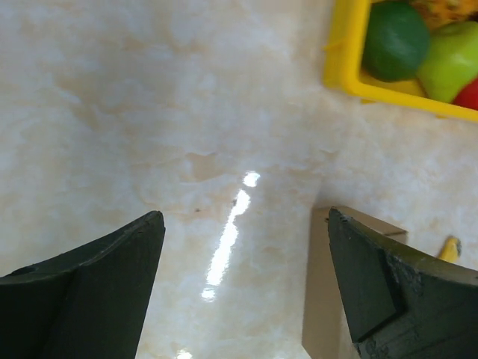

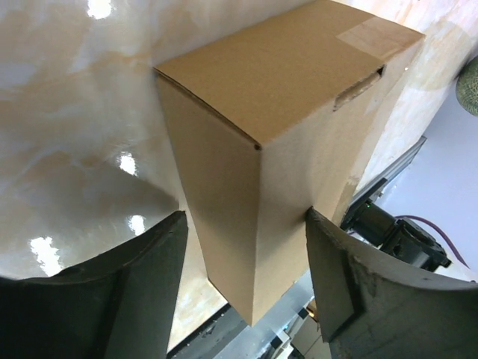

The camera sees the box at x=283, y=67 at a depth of 0.10 metres.
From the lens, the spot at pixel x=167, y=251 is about 0.11 metres away.
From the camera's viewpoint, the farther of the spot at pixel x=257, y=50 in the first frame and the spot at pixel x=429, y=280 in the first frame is the spot at pixel x=257, y=50 in the first frame.
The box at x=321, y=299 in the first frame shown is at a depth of 0.33 metres.
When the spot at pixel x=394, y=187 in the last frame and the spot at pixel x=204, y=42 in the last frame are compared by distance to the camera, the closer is the spot at pixel x=204, y=42 in the last frame.
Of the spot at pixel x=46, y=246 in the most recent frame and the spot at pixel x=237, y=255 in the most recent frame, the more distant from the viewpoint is the spot at pixel x=237, y=255 in the most recent frame.
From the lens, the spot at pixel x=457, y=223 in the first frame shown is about 0.44 metres away.
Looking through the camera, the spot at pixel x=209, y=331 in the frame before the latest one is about 0.32 metres away.
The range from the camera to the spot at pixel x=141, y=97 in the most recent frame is 0.10 metres.
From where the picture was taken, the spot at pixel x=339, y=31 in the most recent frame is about 0.11 metres away.
